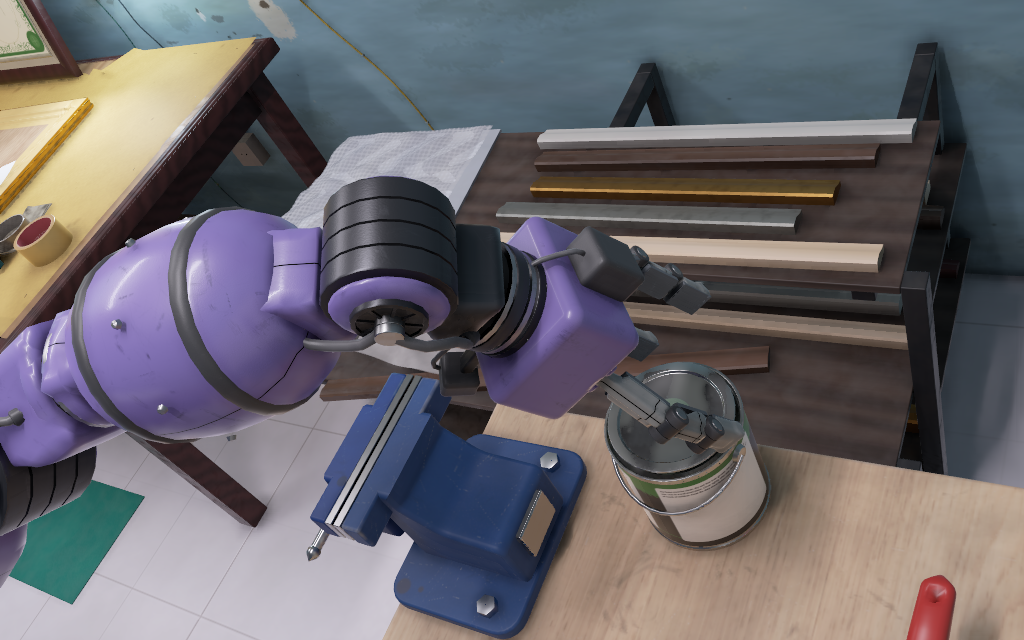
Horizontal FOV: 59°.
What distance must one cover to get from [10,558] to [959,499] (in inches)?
27.01

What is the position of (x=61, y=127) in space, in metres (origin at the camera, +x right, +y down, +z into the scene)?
(-1.013, -0.433, 2.021)

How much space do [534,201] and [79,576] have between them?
1.561m

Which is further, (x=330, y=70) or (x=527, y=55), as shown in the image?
(x=330, y=70)

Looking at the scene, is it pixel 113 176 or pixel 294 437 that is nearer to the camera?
pixel 113 176

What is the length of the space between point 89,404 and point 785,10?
1.318 meters

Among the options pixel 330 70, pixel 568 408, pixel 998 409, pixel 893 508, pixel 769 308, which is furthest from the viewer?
pixel 330 70

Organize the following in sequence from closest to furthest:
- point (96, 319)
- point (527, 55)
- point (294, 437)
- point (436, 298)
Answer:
1. point (436, 298)
2. point (96, 319)
3. point (527, 55)
4. point (294, 437)

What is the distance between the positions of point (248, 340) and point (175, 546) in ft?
6.310

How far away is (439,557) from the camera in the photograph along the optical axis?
2.523 ft

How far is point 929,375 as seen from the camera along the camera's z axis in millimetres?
1249

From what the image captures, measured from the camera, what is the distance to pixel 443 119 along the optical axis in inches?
81.67

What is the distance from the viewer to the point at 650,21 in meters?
1.620

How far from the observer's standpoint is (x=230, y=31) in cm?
213.3

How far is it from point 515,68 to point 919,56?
77.9 cm

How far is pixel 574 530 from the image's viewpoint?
75.1 cm

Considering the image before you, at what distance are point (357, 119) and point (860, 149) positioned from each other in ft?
4.258

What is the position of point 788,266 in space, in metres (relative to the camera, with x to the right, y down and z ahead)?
(0.375, -0.073, 1.219)

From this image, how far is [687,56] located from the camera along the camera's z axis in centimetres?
164.9

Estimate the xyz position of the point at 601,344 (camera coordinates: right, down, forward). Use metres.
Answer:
(0.049, 0.014, 0.495)

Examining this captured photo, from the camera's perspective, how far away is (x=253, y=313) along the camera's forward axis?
1.503ft

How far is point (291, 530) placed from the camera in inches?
81.18

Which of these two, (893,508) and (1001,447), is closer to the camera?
(893,508)
